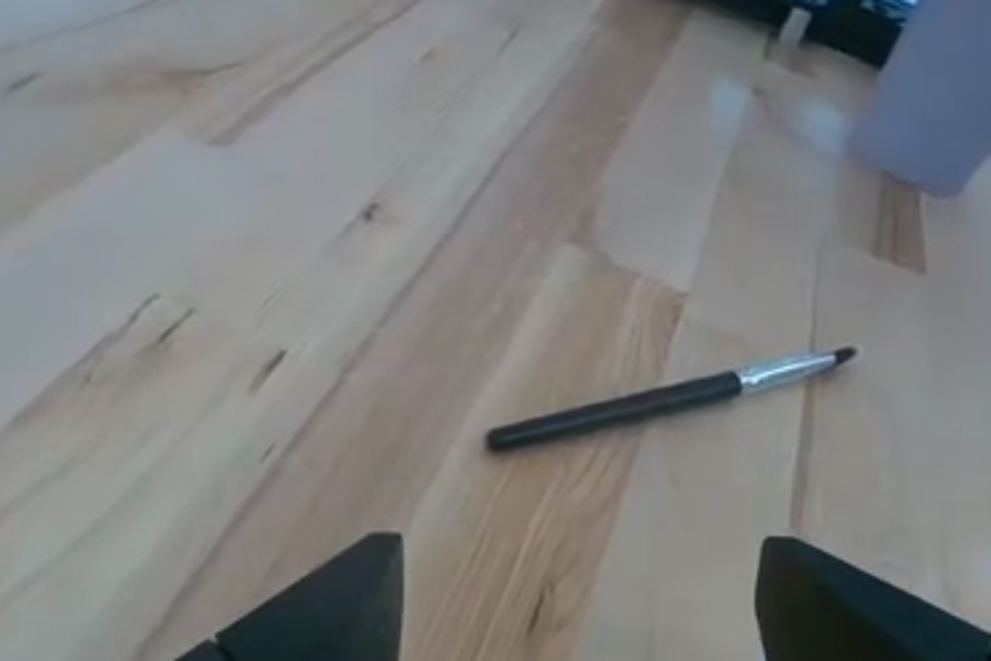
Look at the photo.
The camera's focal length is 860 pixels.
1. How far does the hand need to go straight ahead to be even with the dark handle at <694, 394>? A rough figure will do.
The dark handle at <694, 394> is 13 centimeters ahead.
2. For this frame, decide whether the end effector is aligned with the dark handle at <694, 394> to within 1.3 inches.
No.
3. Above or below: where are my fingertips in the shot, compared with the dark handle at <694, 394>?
The fingertips appear below the dark handle at <694, 394> in the shot.
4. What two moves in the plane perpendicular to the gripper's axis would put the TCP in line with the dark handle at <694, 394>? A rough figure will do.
It's 4 centimeters right and 2 centimeters down.
